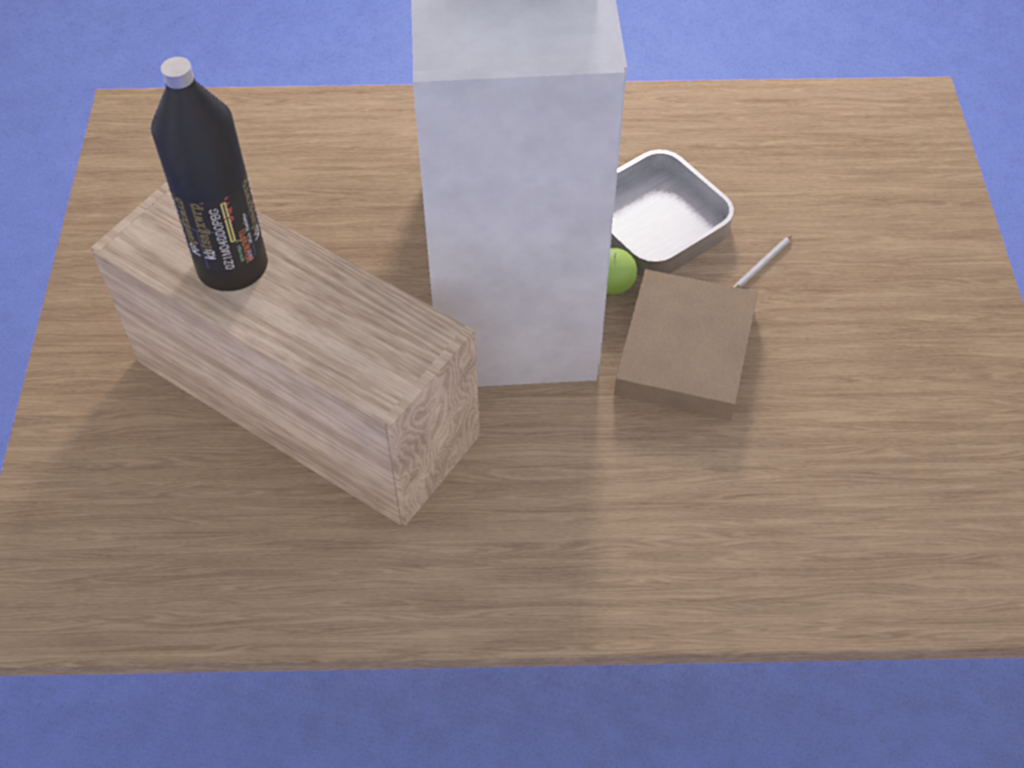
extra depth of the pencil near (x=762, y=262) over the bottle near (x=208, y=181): 0.47 meters
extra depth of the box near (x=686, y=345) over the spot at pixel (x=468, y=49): 0.41 meters
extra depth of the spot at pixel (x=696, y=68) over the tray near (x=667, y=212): 1.13 meters
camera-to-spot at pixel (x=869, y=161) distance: 1.97 meters
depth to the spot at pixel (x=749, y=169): 1.96 meters
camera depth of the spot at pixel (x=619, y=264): 1.77 meters
